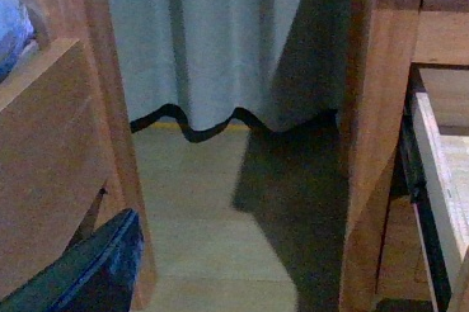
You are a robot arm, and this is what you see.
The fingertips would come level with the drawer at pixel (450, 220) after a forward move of 13 cm.
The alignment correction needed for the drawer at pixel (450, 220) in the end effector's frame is 7 cm right and 11 cm down.
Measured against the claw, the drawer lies right.
